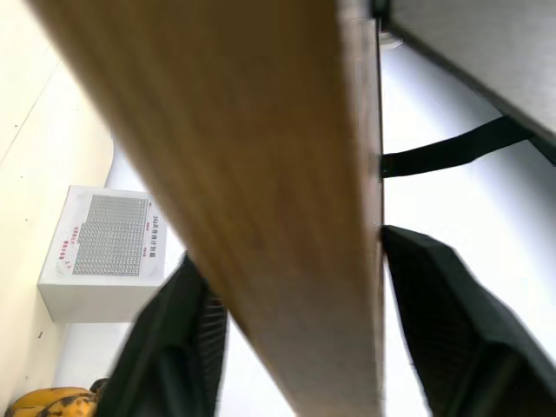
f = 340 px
Query: please estimate depth for the surface at (417, 32)
(in mm)
Result: 56 mm
Query: depth of the surface at (285, 380)
(in mm)
Result: 86 mm
Query: Give the depth of the surface at (245, 255) relative to the camera. (in mm)
Result: 62 mm
